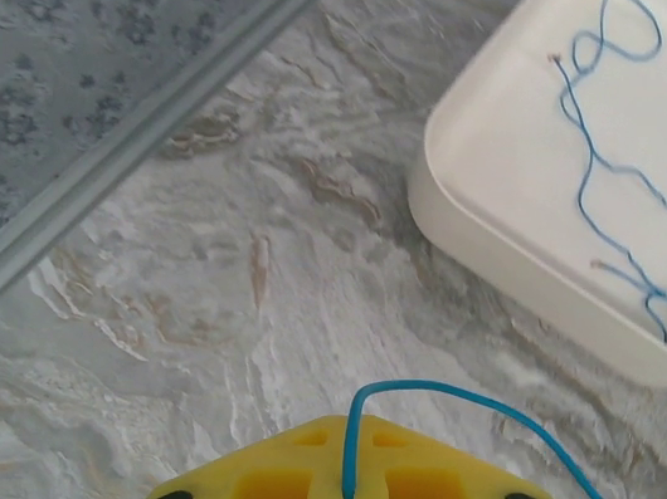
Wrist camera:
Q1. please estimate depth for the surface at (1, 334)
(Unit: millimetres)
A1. 300 mm

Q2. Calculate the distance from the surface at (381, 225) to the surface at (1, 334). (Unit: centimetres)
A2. 25.3 cm

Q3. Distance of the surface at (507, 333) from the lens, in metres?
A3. 0.336 m

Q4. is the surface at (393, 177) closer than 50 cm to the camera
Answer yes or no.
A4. Yes

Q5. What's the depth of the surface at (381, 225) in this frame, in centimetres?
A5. 35.6 cm

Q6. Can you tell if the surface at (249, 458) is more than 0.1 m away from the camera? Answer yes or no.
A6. No

